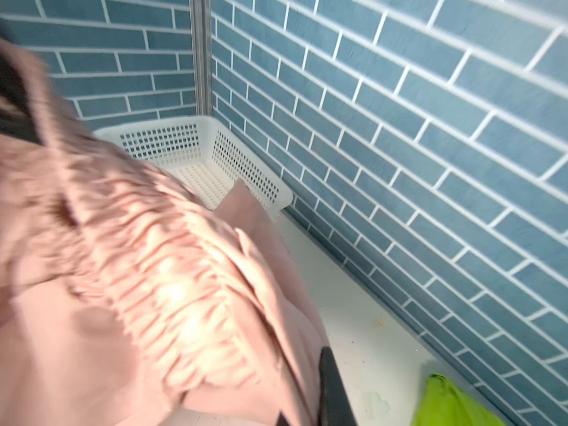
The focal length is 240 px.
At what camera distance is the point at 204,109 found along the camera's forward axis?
0.721m

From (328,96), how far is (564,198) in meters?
0.364

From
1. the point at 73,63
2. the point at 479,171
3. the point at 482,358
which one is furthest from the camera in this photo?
the point at 73,63

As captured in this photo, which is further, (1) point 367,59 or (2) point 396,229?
(2) point 396,229

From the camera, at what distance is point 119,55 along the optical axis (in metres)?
0.557

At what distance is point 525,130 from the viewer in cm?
25.9

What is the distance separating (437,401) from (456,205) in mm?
300

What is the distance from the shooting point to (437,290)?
419mm

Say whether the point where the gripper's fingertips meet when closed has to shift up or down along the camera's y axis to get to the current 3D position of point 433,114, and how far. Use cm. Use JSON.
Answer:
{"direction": "up", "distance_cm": 18.6}

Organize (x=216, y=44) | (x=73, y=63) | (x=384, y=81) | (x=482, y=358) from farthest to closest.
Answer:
(x=216, y=44) > (x=73, y=63) > (x=482, y=358) > (x=384, y=81)

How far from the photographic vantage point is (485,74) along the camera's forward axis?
0.884 ft

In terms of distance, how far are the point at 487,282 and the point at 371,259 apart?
0.685ft

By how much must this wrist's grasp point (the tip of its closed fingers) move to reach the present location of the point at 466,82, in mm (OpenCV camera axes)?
(223, -209, 193)

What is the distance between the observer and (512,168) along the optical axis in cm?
28.0

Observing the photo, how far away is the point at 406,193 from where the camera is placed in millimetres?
397

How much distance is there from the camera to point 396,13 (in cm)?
31.6

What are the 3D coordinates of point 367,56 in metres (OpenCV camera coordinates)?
(0.130, -0.225, 0.364)

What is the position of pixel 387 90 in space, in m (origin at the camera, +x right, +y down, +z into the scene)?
(0.162, -0.177, 0.360)

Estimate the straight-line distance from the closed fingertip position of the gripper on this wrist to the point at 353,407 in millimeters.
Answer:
378

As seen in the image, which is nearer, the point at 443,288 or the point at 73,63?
the point at 443,288

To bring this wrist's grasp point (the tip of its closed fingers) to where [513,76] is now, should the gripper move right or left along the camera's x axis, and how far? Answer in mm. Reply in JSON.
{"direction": "right", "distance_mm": 254}

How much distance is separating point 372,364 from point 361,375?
1.28 inches

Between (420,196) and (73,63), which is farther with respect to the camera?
(73,63)

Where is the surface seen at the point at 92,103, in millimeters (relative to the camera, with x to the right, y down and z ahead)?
(-409, -220, 581)

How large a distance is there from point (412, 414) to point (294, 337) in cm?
45.7

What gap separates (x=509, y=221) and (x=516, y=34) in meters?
0.213

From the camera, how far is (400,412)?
37.2 centimetres
